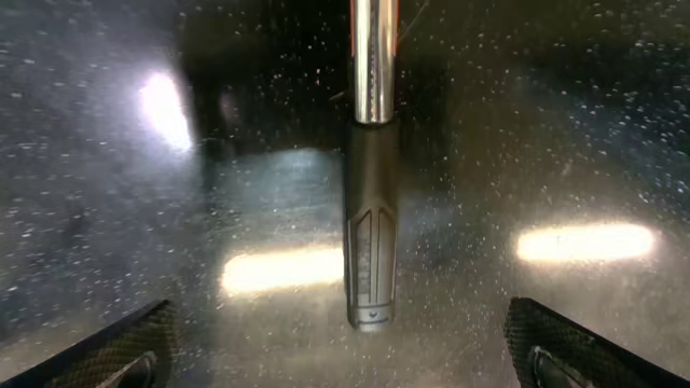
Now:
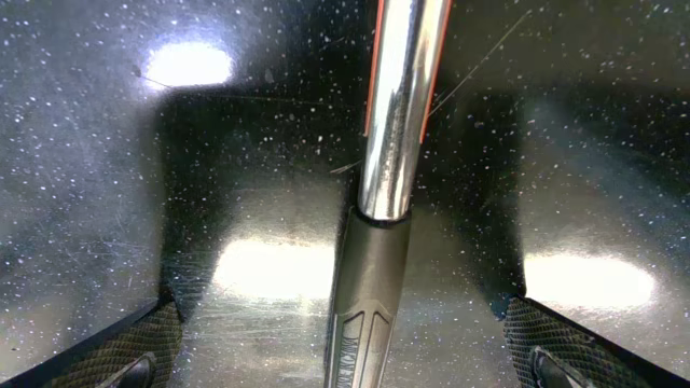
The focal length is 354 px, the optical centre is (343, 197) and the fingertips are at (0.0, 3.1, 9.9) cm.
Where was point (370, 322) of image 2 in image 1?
[377, 220]
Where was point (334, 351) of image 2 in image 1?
[351, 256]
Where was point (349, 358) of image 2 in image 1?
[364, 259]
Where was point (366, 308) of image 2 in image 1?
[371, 206]
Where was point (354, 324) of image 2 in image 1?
[364, 224]
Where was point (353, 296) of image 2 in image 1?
[360, 198]
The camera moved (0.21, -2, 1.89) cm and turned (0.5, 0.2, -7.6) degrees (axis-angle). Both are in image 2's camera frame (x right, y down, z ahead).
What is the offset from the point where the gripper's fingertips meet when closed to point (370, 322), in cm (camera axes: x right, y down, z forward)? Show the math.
Same point in image 1: (377, 220)
Lens distortion: small
Without the rotation = (377, 220) rotated by (-0.5, -0.2, 7.6) degrees = (372, 227)
Parallax in y = 227 - 322 = -95 px
Pixels from centre = 227 - 197 = 30 px
Depth = (focal length · move down - pixels from centre · move ahead) / parallax = (354 · (-2) - 30 · 1.89) / (-95) = (-708 - 56.7) / (-95) = -764.7 / (-95) = 8.0 cm
Right of the camera = (x - centre x) · depth / focal length = (370 - 343) · 8.0 / 354 = 0.6 cm
Down from the camera = (y - centre y) · depth / focal length = (322 - 197) · 8.0 / 354 = 2.8 cm
Offset = (right, down, depth) - fingertips = (0.6, 2.8, 8.0) - (0.0, 3.1, 9.9) = (0.6, -0.3, -1.9) cm
Is that point where the fingertips would close? maybe
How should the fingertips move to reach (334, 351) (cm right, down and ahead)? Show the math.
Same point in image 1: (351, 256)
Lens distortion: small
Without the rotation = (351, 256) rotated by (-0.5, -0.2, 7.6) degrees = (342, 260)
Parallax in y = 260 - 351 = -91 px
Pixels from centre = 260 - 197 = 63 px
Depth = (focal length · move down - pixels from centre · move ahead) / parallax = (354 · (-2) - 63 · 1.89) / (-91) = (-708 - 119.07) / (-91) = -827.07 / (-91) = 9.1 cm
Right of the camera = (x - centre x) · depth / focal length = (334 - 343) · 9.1 / 354 = -0.2 cm
Down from the camera = (y - centre y) · depth / focal length = (351 - 197) · 9.1 / 354 = 4.0 cm
Offset = (right, down, depth) - fingertips = (-0.2, 4.0, 9.1) - (0.0, 3.1, 9.9) = (-0.2, 0.9, -0.8) cm
Is that point where the fingertips would close? yes
